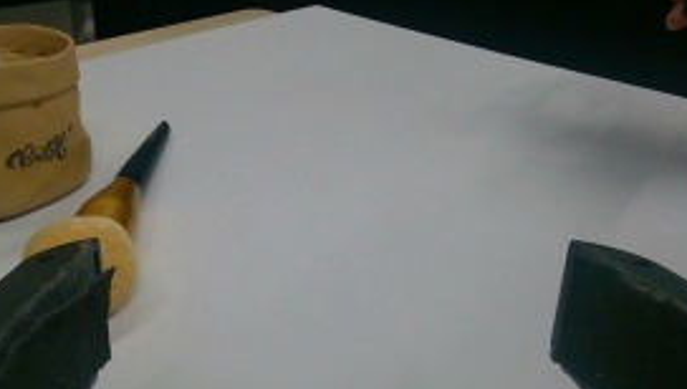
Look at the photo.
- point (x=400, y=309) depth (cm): 25.1
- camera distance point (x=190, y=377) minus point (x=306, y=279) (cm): -6.1
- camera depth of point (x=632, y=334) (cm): 7.1
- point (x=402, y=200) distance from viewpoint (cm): 33.5
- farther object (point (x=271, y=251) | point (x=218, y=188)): point (x=218, y=188)
